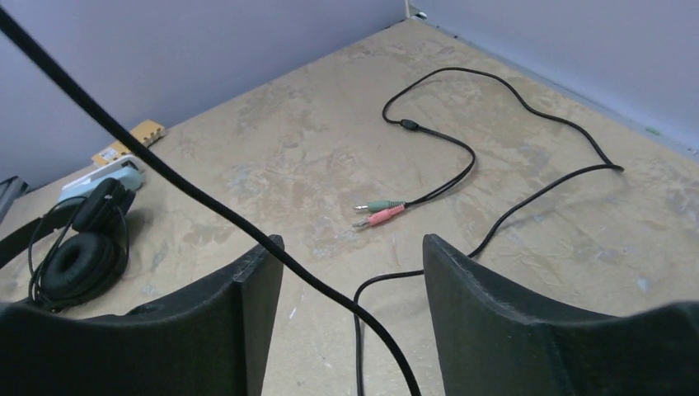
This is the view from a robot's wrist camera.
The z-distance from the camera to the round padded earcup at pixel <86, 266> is 333mm.
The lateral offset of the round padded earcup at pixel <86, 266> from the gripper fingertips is 252mm left.
